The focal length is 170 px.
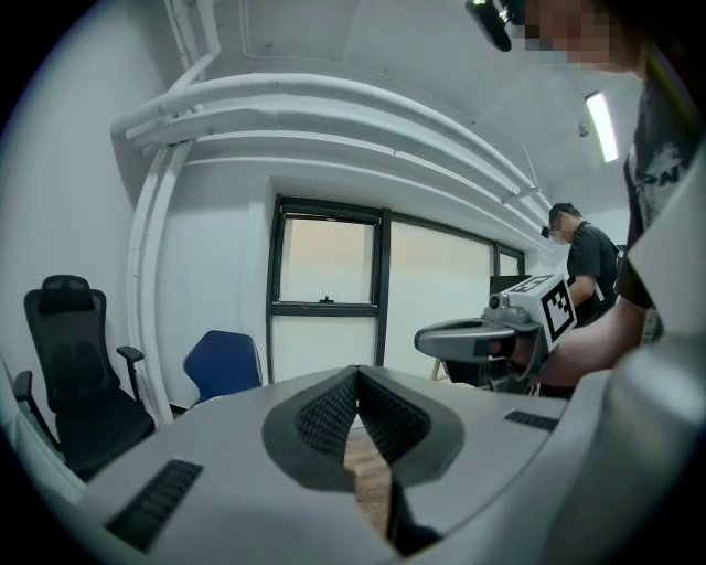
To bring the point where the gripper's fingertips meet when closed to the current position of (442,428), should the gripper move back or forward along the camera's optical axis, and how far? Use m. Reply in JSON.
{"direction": "back", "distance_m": 0.066}

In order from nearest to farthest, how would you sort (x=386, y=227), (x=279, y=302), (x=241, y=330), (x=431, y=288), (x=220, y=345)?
(x=220, y=345) < (x=241, y=330) < (x=279, y=302) < (x=386, y=227) < (x=431, y=288)

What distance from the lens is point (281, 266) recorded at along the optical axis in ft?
4.16

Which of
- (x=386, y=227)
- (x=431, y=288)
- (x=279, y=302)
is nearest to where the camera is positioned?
(x=279, y=302)

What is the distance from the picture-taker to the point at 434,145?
0.83 m

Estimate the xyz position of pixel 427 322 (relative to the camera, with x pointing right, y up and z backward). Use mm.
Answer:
(728, -391, -1539)

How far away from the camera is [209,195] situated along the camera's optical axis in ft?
2.73

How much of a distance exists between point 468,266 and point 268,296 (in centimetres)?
204.9

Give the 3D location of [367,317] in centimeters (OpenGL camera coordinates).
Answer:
(12.2, -29.1, -139.5)

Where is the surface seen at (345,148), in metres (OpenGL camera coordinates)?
(-0.053, 0.930, -0.963)

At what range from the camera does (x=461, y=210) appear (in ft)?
4.27

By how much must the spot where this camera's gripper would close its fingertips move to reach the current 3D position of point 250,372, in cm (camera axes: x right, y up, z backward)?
(-49.0, -36.8, -54.6)

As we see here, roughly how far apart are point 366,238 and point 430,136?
2.992ft

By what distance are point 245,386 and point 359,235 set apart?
1324 millimetres

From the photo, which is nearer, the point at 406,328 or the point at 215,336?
the point at 215,336

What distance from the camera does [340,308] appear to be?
4.304 ft

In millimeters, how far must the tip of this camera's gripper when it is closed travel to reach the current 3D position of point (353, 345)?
1358

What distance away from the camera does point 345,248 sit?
139.0cm

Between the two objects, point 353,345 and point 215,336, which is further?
point 353,345

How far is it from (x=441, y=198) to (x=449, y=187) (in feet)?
0.49

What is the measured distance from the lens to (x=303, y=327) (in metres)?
1.28

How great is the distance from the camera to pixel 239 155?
87.2 cm

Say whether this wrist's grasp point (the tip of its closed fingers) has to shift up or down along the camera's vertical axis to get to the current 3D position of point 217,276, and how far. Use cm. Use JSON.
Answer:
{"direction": "up", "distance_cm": 9.5}

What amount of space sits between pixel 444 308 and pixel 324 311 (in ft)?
3.95

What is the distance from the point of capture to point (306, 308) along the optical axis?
124.4 centimetres

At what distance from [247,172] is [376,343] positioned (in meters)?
1.63

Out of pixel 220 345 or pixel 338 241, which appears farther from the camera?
pixel 338 241
